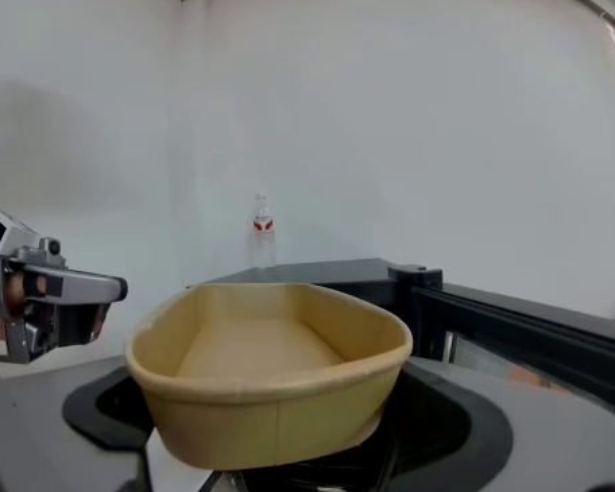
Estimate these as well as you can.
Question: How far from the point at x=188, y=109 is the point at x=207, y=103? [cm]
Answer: 8.7 centimeters

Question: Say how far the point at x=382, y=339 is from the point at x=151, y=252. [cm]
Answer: 71.7 centimeters

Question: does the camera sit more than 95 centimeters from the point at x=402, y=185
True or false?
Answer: false

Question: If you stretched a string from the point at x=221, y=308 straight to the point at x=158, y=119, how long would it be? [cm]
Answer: 86.8 centimeters

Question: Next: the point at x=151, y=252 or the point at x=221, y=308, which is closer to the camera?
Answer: the point at x=221, y=308

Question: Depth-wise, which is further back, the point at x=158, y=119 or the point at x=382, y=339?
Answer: the point at x=158, y=119

